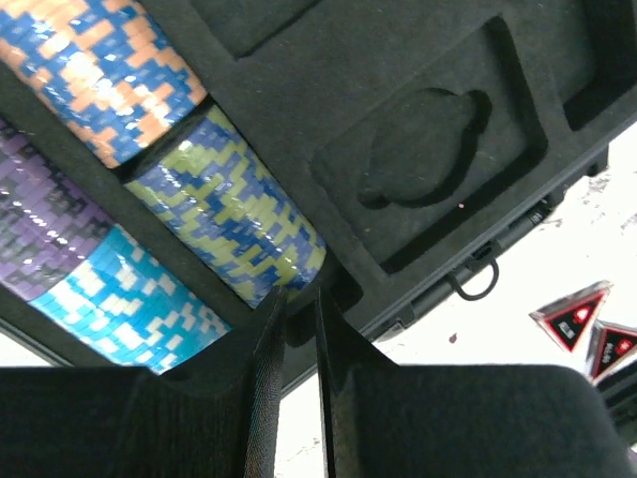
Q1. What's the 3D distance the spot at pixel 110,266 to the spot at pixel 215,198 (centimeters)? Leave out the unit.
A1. 4.1

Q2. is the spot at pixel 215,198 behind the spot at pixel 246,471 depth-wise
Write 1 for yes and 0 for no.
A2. 1

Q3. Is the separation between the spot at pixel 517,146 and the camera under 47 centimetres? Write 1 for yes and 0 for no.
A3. 1

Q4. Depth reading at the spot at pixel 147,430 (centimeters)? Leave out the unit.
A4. 3.8

